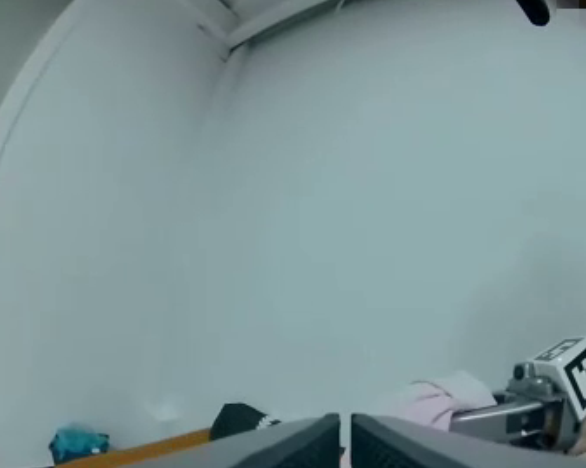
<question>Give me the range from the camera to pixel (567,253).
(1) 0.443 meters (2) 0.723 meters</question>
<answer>(1) 0.443 meters</answer>
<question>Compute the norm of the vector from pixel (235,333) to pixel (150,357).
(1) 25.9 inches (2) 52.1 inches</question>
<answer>(1) 25.9 inches</answer>
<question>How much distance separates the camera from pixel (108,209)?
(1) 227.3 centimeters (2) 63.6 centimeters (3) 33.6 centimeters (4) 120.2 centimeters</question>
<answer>(4) 120.2 centimeters</answer>
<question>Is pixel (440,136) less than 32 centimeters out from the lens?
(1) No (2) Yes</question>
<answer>(1) No</answer>
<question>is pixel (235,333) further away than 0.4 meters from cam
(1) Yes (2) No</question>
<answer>(1) Yes</answer>
